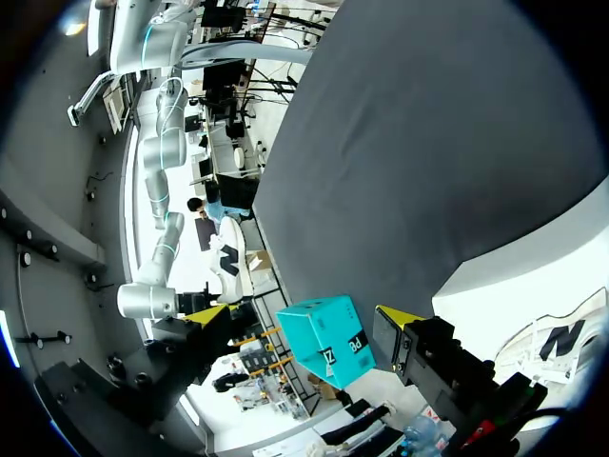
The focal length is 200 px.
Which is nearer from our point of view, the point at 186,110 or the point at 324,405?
the point at 324,405

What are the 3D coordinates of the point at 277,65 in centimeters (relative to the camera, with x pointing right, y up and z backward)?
(-33.6, 221.5, -194.7)

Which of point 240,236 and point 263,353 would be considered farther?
point 263,353

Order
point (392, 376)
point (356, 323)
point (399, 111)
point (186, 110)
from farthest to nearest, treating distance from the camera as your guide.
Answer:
point (186, 110), point (392, 376), point (356, 323), point (399, 111)

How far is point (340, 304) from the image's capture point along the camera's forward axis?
590 millimetres

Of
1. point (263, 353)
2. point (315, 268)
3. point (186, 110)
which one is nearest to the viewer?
point (315, 268)

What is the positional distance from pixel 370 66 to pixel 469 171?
0.304 m

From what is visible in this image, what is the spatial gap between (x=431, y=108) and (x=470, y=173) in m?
0.132

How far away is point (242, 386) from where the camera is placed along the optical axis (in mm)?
2560

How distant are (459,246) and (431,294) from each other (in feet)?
0.415

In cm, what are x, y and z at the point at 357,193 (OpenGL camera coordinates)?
(13.4, 9.8, -47.7)

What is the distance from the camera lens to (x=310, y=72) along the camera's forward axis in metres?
0.474

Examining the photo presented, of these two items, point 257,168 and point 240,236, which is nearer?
point 240,236

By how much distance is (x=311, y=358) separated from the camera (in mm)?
820

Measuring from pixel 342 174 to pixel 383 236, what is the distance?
194mm

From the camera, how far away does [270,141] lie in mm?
2606

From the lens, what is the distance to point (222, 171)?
11.674 ft

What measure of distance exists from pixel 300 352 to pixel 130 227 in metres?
3.369

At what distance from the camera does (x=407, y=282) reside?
1.312 ft

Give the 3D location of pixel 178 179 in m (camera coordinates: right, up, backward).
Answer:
(-2.459, 1.064, -3.326)

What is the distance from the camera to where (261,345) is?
8.857ft

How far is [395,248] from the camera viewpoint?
415mm

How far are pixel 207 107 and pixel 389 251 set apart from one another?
4365mm
